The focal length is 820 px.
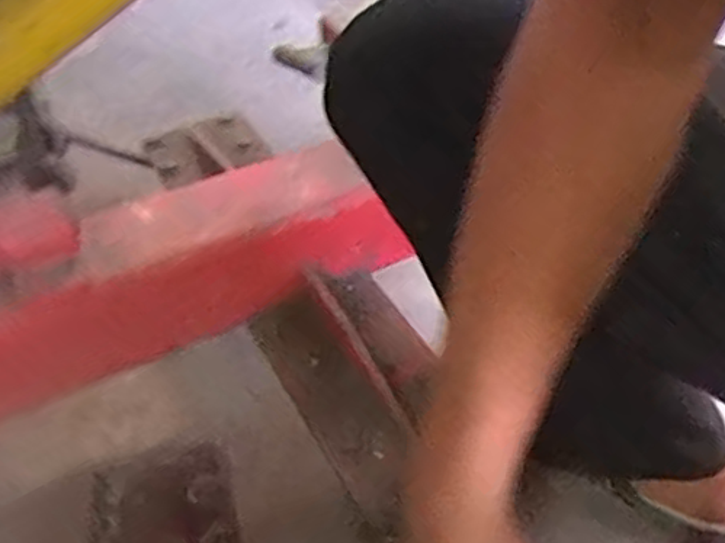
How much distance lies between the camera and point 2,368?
2.080ft

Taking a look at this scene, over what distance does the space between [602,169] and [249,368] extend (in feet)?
1.684

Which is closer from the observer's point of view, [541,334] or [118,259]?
[541,334]

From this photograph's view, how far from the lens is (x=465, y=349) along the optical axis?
1.177 feet

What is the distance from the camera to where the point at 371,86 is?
493 mm

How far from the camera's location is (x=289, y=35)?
1407mm

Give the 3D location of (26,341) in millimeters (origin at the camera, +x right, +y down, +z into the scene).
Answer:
(-233, 49, 632)

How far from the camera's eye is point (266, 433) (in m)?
0.773

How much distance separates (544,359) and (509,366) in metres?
0.016

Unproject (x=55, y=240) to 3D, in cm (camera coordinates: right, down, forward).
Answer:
(-22.3, -2.4, 65.8)

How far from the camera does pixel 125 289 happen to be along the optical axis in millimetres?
647

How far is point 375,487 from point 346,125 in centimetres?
25.9

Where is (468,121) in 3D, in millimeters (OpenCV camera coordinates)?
(72, -100, 537)

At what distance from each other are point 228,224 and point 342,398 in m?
0.164

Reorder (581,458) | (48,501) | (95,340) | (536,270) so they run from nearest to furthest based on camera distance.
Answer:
(536,270), (581,458), (95,340), (48,501)

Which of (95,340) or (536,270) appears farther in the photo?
(95,340)

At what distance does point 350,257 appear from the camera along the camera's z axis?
730 millimetres

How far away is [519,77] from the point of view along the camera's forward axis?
1.109 ft

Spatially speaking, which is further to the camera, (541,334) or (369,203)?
(369,203)

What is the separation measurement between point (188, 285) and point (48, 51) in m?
0.200

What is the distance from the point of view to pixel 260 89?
1.320 metres

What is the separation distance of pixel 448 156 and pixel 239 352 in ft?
1.090

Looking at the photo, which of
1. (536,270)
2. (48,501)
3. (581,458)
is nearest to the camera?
(536,270)
